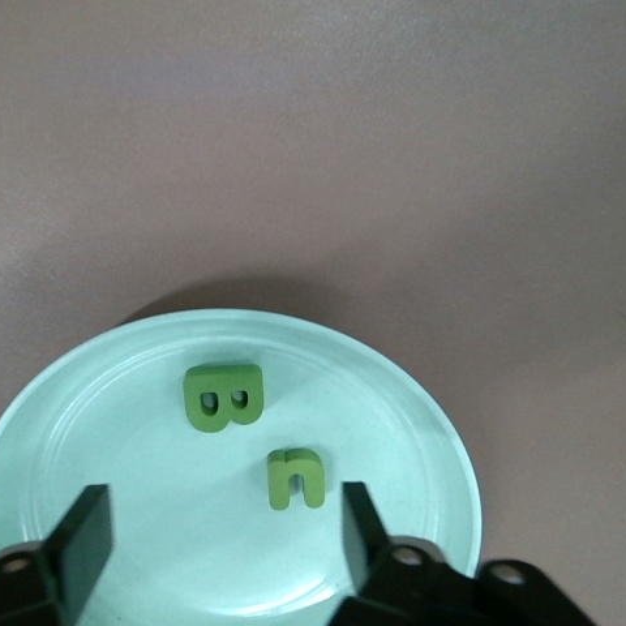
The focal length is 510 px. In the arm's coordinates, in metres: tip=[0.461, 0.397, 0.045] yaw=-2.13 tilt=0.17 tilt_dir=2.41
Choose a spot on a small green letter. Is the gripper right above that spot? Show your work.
Small green letter: at (299, 462)
Where the gripper would land: (235, 428)
Gap right in the picture ≈ 0.026 m
Gap up in the picture ≈ -0.012 m
Picture right, in the arm's axes = (cos(yaw), sin(yaw)) = (cos(-2.13), sin(-2.13)) = (-0.531, -0.848)
Picture up, in the arm's axes = (-sin(yaw), cos(yaw)) = (0.848, -0.531)
Move = gap right × picture right + gap up × picture up = 0.026 × (-0.531, -0.848) + (-0.012) × (0.848, -0.531) = (-0.024, -0.016) m
Target = tip + move = (0.461, 0.397) + (-0.024, -0.016) = (0.437, 0.381) m
Length of the move = √((-0.024)² + (-0.016)²) = 0.029 m
Lined up (within 0.02 m)? 0.029 ≥ 0.02, so no
